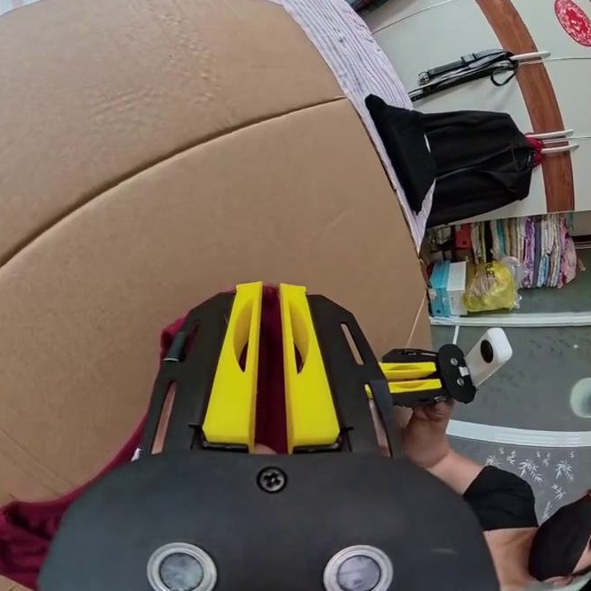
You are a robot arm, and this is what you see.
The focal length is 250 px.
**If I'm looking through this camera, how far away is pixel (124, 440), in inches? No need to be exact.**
around 6 in

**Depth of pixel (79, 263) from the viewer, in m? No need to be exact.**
around 0.14 m

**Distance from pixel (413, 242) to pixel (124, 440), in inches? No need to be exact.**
around 28 in

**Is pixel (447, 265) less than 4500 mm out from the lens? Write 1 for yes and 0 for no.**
1

